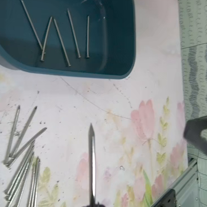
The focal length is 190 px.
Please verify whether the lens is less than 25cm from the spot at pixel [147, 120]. no
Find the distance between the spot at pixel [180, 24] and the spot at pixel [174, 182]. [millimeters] About 522mm apart.
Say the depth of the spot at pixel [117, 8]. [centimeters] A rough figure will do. Approximately 36cm.
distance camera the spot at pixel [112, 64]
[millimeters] The depth is 365mm.
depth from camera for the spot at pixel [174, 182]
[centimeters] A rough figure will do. Close to 61cm.
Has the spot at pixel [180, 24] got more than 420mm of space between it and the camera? yes
